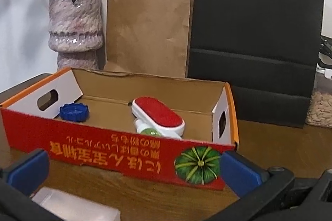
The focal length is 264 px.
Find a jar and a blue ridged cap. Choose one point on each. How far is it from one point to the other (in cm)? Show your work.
Jar: pixel (329, 103), depth ~ 42.1 cm
Blue ridged cap: pixel (74, 112), depth ~ 45.6 cm
Gap across the image ~ 49.7 cm
Depth gap = 45.6 - 42.1 = 3.5 cm
Distance = sqrt(gap across the image**2 + depth gap**2) = sqrt(49.7**2 + 3.5**2) = 49.8 cm
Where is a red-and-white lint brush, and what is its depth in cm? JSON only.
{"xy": [159, 119], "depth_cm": 41.8}
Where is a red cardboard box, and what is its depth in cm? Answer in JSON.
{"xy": [121, 153], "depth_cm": 31.4}
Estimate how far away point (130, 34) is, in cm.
57.6
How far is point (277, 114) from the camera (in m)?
0.457
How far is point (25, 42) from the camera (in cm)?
77.8
